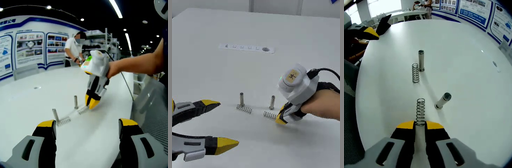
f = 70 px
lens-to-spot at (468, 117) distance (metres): 0.137
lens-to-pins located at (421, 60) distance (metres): 0.153
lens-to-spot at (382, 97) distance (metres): 0.143
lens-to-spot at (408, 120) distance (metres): 0.128
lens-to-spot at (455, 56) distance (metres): 0.228
